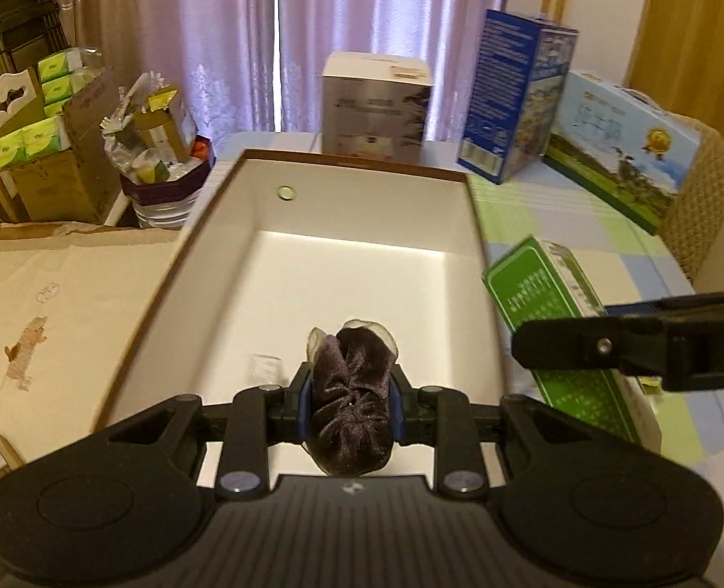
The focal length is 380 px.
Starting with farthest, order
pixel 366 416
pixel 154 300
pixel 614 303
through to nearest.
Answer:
pixel 614 303 > pixel 154 300 > pixel 366 416

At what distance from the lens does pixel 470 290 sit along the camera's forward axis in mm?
332

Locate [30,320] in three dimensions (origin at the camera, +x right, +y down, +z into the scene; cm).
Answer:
(-76.2, 7.1, 63.3)

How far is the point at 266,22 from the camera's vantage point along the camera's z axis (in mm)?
1096

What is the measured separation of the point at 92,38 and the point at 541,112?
1.690 m

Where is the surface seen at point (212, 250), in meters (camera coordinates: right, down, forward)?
(-0.138, -0.040, 0.331)

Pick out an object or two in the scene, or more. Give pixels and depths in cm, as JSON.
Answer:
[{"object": "open white box", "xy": [372, 272], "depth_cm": 43.3}, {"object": "dark velvet scrunchie", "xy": [352, 396], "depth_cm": 12.5}]

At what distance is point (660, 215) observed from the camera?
512mm

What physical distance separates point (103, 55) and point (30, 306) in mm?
1149

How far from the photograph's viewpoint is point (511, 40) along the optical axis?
419mm

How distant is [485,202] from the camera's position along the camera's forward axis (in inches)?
21.66

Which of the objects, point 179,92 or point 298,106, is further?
point 298,106

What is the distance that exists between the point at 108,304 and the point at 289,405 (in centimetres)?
78.7

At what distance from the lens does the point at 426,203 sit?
0.409m

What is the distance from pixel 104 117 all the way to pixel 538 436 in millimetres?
1262

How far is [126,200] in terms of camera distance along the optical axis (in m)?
0.997

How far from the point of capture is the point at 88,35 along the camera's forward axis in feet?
3.298

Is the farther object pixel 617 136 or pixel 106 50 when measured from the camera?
pixel 106 50
